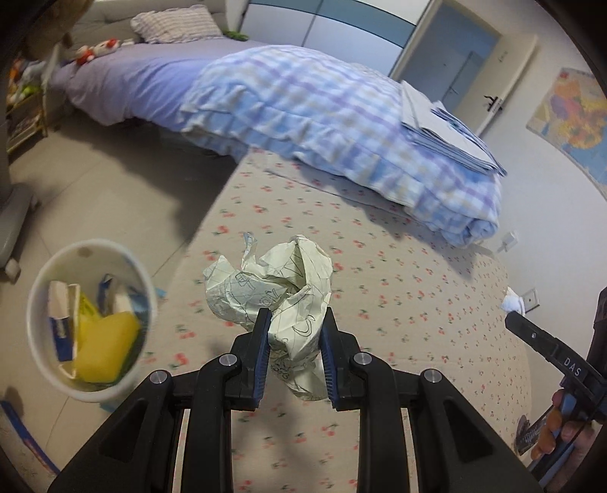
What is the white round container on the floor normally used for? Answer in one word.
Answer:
Trash
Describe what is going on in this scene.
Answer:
A black two-fingered gripper is holding a crumpled piece of paper above a bed or mat with a small red print. A blue checked quilt lies behind it, with another bed further back. A white bin with some items in it stands on the tiled floor to the left, and a hand with a second gripper is visible on the right.
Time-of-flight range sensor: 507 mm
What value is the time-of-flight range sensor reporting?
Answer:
The time-of-flight range sensor is reporting 507 mm.
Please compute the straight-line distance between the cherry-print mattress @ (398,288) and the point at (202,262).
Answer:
They're about 26.9 cm apart.
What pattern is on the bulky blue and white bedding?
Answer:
A checked pattern
